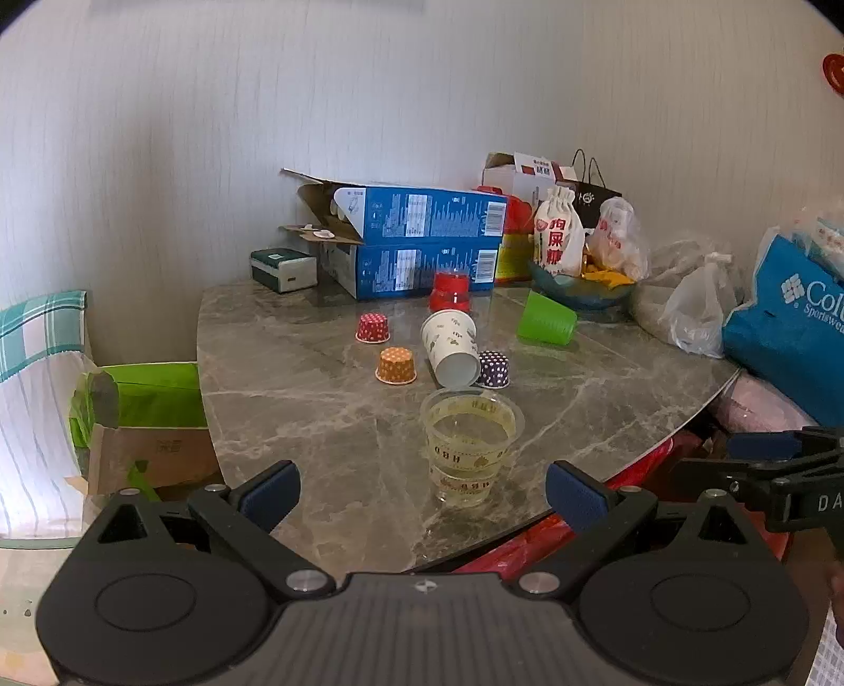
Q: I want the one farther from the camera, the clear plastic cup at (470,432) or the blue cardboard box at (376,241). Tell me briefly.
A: I think the blue cardboard box.
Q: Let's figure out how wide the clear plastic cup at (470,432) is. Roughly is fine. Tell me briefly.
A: roughly 66 mm
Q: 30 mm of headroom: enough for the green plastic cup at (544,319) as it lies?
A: Nope
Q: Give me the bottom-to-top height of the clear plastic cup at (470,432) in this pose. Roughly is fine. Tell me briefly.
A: I'd say 72 mm.
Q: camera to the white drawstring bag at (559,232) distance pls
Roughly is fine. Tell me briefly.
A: That's 699 mm.
